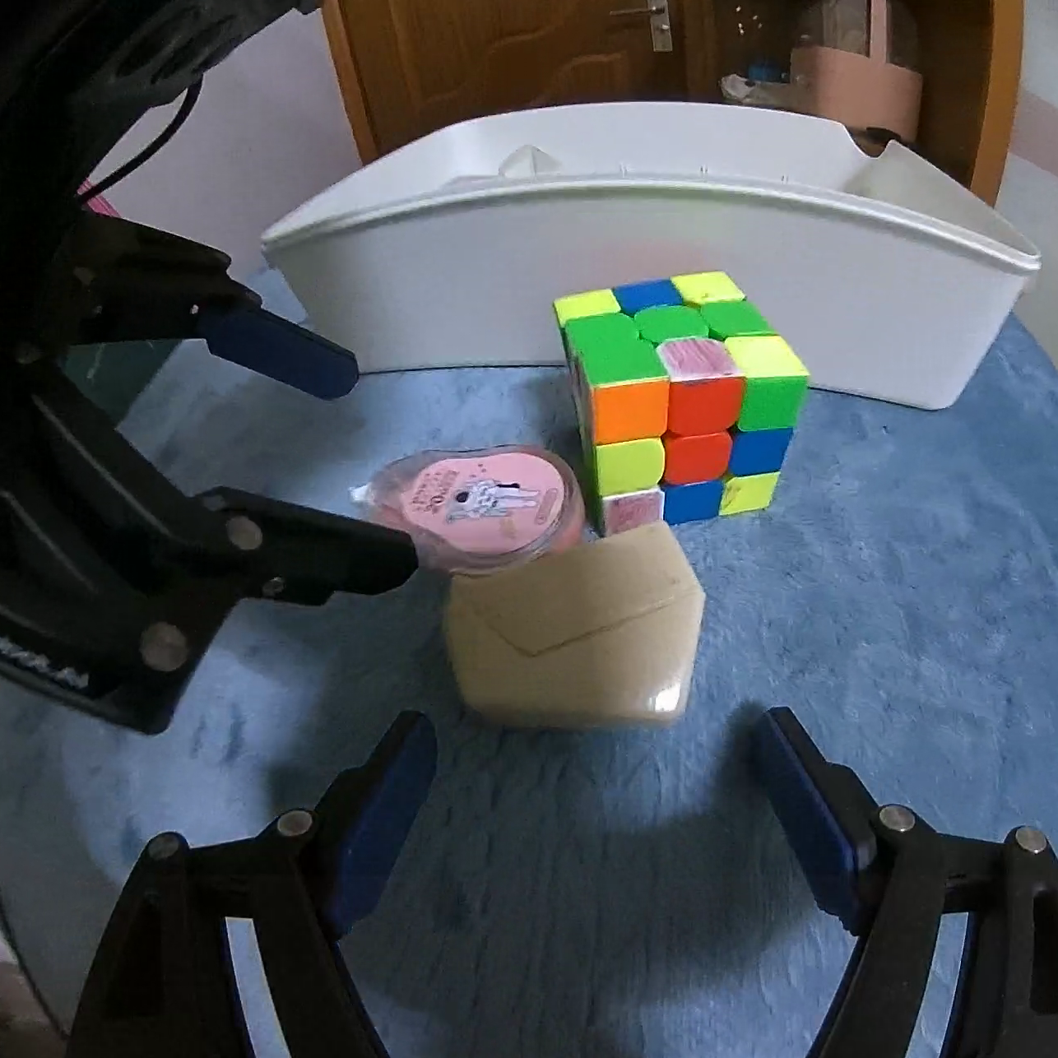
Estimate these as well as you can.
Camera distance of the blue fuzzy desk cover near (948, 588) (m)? 0.128 meters
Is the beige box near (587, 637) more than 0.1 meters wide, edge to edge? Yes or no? no
